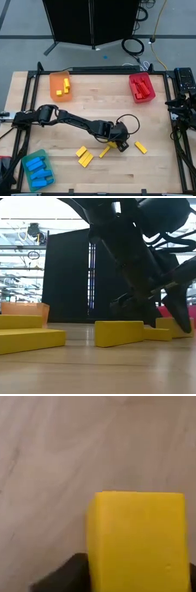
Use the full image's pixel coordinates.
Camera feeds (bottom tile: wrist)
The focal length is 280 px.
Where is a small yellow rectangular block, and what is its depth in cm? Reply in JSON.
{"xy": [137, 575], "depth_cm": 8.2}
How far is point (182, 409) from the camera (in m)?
0.109
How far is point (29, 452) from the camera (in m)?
0.094
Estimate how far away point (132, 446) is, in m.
0.102
